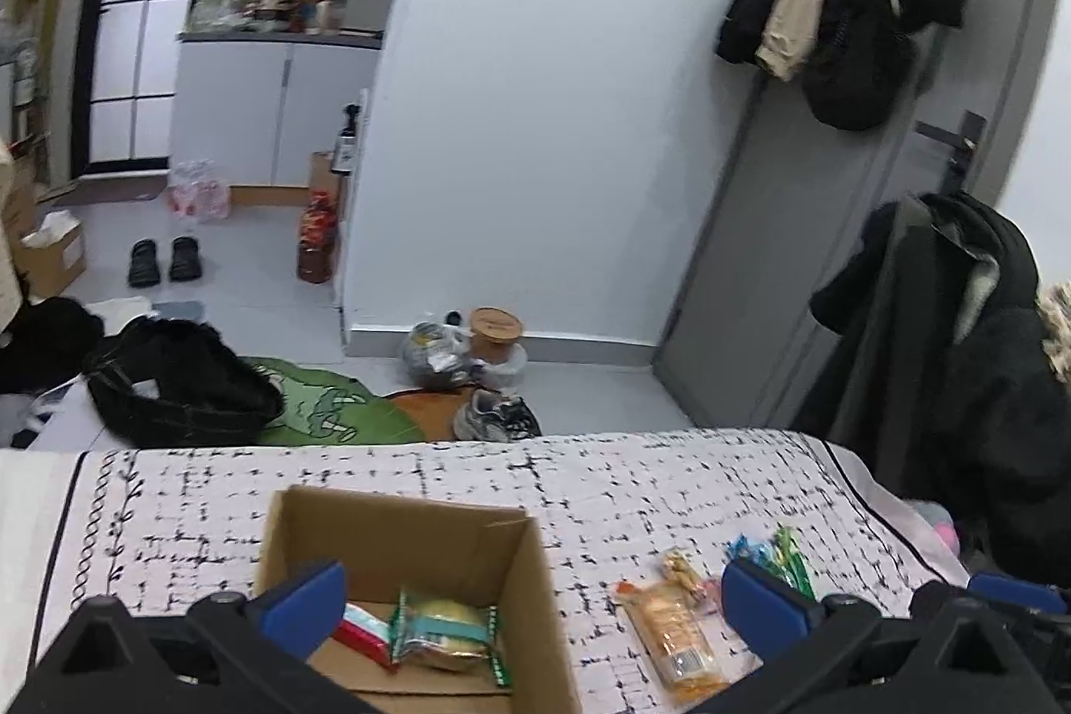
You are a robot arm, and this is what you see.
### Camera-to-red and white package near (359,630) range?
0.329 m from the camera.

